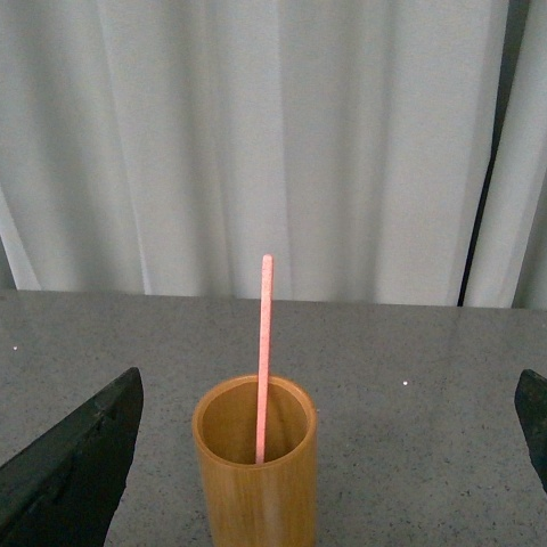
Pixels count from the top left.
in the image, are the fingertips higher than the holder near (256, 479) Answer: yep
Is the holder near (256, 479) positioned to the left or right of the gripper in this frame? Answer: left
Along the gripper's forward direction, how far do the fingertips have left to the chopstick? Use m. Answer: 0.170
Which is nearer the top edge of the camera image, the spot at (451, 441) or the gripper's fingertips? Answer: the gripper's fingertips
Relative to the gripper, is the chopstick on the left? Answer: yep
